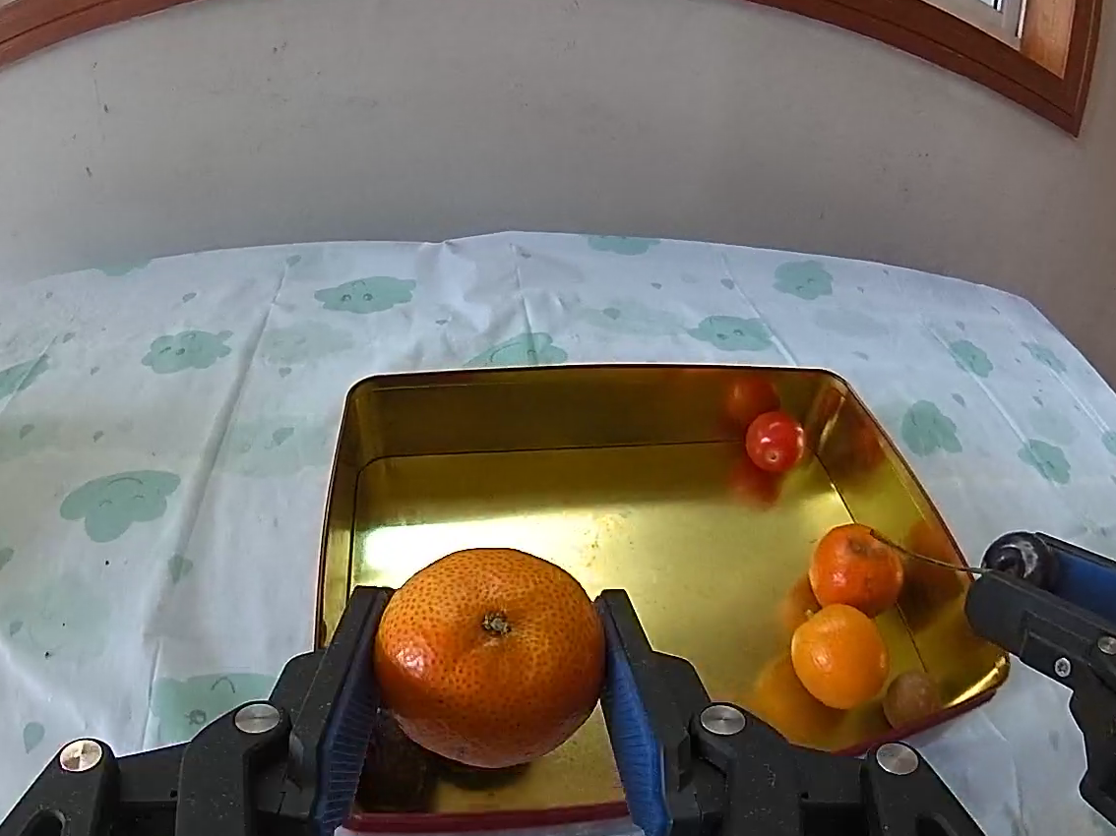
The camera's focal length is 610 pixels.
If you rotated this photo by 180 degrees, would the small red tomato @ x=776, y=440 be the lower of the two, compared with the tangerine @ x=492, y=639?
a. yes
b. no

a. yes

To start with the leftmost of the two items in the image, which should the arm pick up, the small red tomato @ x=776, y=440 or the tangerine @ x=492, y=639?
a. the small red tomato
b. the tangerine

b. the tangerine

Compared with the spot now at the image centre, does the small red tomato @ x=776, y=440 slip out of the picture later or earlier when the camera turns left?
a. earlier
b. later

a. earlier

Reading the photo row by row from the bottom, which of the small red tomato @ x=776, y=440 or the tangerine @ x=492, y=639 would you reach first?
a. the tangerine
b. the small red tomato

a. the tangerine

